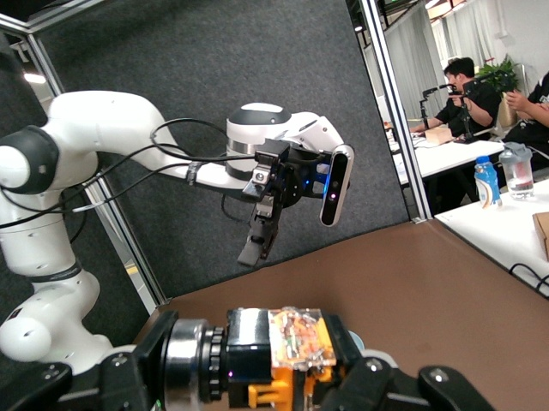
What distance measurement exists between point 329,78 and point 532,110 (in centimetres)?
163.7

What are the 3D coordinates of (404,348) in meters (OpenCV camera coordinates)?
(0.283, 0.314, 0.729)

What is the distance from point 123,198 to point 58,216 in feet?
2.602

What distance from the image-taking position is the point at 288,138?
0.495 metres

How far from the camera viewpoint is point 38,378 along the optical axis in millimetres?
104

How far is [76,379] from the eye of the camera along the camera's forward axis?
107mm

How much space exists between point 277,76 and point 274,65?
0.138ft

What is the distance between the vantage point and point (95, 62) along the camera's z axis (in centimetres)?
129.5

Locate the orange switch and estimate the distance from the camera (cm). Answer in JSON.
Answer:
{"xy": [296, 351], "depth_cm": 12.7}

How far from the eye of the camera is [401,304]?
0.877 m

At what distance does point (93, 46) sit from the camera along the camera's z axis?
1.283m

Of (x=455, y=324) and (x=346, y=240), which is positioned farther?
(x=346, y=240)

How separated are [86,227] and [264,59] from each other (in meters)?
0.951

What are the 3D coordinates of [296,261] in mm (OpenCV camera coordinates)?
(82, 225, 1371)

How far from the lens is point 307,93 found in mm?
1293

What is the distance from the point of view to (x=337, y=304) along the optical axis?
98.2cm

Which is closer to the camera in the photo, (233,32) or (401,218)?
(233,32)

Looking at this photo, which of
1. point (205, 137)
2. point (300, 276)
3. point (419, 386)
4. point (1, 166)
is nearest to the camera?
point (419, 386)
